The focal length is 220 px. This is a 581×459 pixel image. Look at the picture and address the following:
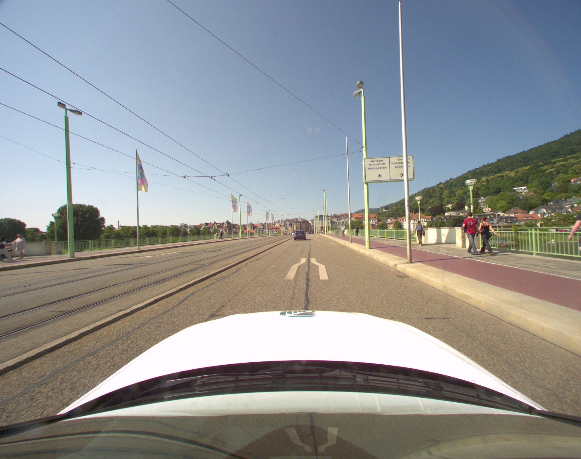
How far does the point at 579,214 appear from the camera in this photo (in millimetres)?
5659

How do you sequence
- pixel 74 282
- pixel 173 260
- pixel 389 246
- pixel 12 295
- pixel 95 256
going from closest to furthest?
pixel 12 295 < pixel 74 282 < pixel 173 260 < pixel 389 246 < pixel 95 256

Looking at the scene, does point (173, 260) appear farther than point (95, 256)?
No

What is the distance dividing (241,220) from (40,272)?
145ft

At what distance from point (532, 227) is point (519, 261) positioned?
2.11m

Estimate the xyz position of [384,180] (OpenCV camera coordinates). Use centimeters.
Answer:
(555, -291, 1336)

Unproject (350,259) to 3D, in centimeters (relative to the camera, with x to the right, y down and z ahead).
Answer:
(279, 155, 1092)

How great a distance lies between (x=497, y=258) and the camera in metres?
7.97

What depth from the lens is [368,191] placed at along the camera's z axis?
46.8 ft

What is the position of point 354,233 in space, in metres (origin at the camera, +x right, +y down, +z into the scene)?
(11.62, 1.04, 42.34)

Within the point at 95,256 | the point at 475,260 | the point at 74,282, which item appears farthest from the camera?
the point at 95,256

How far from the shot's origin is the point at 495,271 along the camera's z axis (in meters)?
6.02

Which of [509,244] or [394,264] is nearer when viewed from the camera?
[394,264]

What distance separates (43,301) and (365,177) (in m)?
14.3

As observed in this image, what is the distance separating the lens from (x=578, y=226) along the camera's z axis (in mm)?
5719

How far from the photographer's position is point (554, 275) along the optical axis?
526 cm

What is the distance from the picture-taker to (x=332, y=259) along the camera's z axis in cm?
1117

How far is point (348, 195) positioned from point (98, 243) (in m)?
25.7

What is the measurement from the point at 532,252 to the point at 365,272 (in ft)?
21.5

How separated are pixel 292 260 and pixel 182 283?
5.86 meters

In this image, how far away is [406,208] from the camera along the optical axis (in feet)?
27.0

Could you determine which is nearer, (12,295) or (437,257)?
(12,295)

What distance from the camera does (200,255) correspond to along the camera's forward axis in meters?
13.4
